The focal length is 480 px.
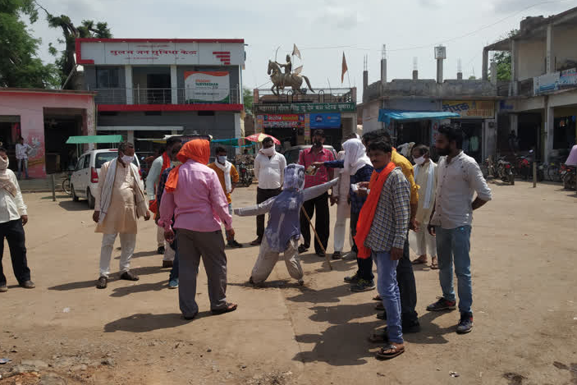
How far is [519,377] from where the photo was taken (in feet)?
10.8

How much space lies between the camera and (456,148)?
4187 millimetres

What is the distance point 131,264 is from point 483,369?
16.3 feet

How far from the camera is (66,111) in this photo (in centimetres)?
2322

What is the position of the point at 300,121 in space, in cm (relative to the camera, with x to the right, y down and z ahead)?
(71, -414, 2761)

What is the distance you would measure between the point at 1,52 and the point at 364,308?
99.4ft

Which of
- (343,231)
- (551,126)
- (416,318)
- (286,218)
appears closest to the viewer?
(416,318)

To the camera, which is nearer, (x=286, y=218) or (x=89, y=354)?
(x=89, y=354)

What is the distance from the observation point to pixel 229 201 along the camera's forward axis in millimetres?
7910

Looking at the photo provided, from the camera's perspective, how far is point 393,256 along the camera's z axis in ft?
12.0

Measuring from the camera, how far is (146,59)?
2723cm

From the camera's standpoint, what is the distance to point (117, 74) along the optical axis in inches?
1079

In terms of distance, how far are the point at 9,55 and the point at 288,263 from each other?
2921 centimetres

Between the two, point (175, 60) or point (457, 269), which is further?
point (175, 60)

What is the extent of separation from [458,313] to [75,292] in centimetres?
411

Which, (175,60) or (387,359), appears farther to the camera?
(175,60)

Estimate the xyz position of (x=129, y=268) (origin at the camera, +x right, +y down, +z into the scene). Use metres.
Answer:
(-1.99, 0.95, 5.99)

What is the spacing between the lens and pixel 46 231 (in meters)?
9.71

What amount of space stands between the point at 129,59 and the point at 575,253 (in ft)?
83.8

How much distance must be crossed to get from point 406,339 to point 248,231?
229 inches

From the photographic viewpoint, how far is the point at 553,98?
72.9 ft

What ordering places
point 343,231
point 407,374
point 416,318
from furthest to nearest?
point 343,231 → point 416,318 → point 407,374

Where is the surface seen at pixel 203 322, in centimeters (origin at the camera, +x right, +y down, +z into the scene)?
(-79, 120, 445)
